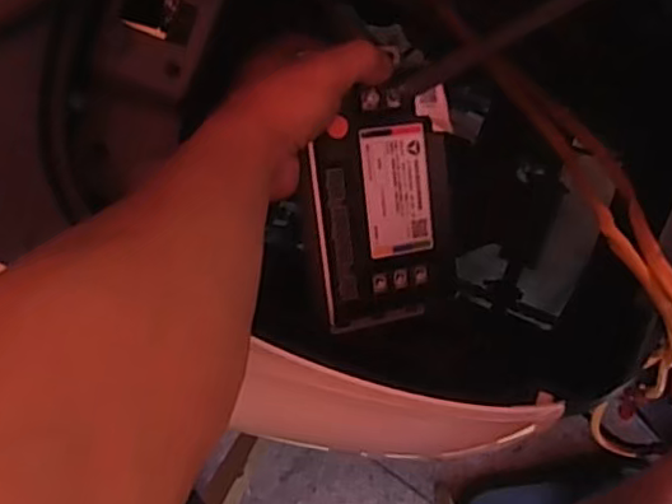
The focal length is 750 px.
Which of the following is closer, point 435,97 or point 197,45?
point 197,45

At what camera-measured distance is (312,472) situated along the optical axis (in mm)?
1028

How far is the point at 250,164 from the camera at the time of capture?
13.71 inches

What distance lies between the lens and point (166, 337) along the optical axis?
234mm

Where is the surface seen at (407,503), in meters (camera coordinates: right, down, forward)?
(0.100, 0.344, 1.016)

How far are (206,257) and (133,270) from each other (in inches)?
1.48

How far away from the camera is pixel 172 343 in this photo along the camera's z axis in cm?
23.6

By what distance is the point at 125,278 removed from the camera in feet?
0.767

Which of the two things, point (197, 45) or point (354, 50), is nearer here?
point (197, 45)

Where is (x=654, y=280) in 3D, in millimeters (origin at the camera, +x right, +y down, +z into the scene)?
(186, 17, 426)

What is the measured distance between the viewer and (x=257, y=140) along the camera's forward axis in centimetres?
36.0

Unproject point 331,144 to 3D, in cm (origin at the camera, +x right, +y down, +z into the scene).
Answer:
(-0.2, -6.1, 42.5)

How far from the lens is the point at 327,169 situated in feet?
1.411

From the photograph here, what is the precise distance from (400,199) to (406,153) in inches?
1.07

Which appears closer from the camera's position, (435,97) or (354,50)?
(354,50)

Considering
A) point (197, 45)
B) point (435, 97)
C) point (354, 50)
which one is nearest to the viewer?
point (197, 45)

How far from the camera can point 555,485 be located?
97.0 centimetres

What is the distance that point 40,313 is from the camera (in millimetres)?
209

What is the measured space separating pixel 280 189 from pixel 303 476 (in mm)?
721

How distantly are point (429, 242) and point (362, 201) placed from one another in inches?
1.96

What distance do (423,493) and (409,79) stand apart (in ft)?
2.405

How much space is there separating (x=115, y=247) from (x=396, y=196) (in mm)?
225

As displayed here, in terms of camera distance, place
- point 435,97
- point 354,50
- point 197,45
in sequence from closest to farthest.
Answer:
point 197,45
point 354,50
point 435,97
